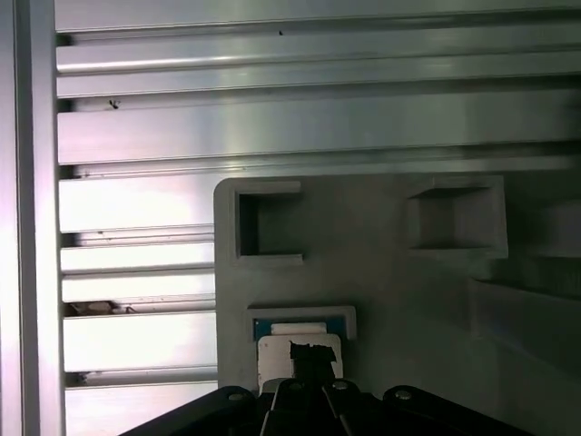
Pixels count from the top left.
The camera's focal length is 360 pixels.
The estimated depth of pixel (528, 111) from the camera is 0.210 m.
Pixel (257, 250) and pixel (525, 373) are 0.164 m apart.
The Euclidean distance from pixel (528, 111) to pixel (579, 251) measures 0.089 m.
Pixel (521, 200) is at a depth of 0.202 m.
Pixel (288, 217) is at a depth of 0.202 m.
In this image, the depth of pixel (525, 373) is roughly 0.198 m.
